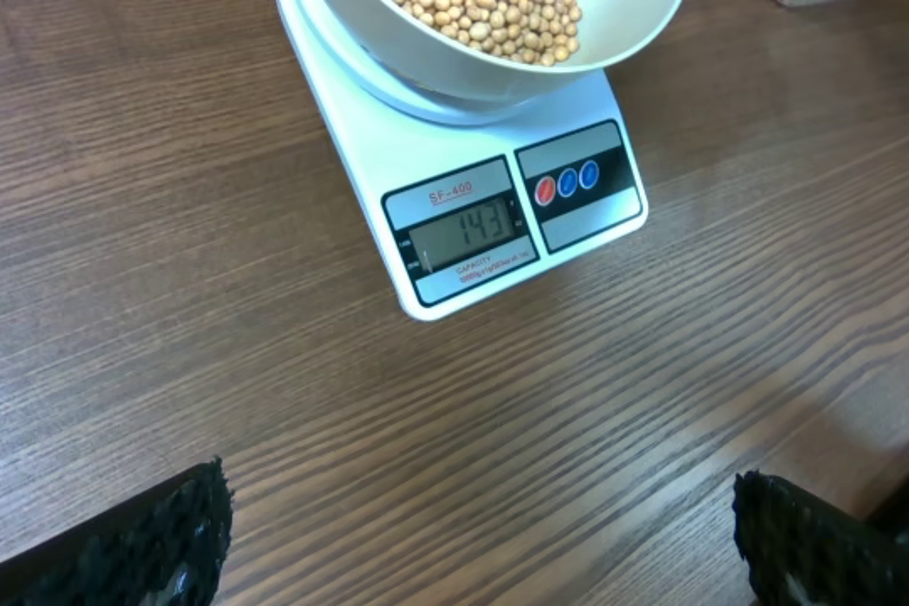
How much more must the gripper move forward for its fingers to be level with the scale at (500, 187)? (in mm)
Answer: About 195 mm along the axis.
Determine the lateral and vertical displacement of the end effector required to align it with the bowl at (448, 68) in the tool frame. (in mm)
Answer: Move 16 mm left and 62 mm up.
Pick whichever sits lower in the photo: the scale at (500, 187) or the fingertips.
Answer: In the photo, the fingertips appear lower than the scale at (500, 187).
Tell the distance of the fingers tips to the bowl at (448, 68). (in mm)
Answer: About 154 mm from the bowl at (448, 68).
